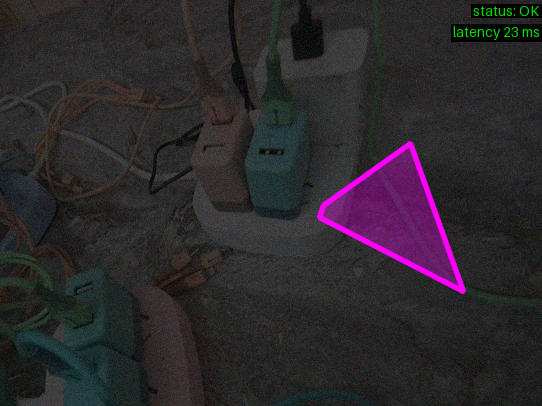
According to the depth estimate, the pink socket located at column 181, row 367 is 188 millimeters from the camera.
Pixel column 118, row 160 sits 323 millimeters from the camera.
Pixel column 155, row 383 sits 184 millimeters from the camera.
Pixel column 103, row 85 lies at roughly 398 millimeters from the camera.
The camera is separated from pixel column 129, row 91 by 379 millimeters.
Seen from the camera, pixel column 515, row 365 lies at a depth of 201 millimeters.
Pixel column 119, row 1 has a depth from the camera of 521 millimeters.
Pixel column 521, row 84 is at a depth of 289 millimeters.
